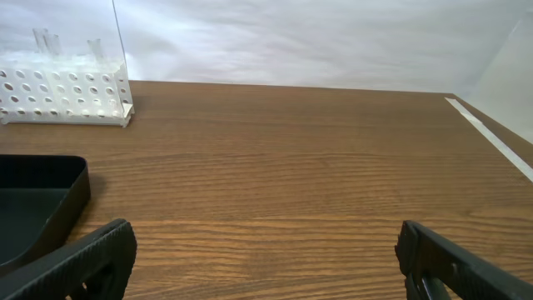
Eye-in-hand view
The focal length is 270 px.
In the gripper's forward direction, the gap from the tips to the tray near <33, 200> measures 13 cm.
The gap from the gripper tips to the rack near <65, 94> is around 43 cm.
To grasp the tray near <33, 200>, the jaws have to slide left.
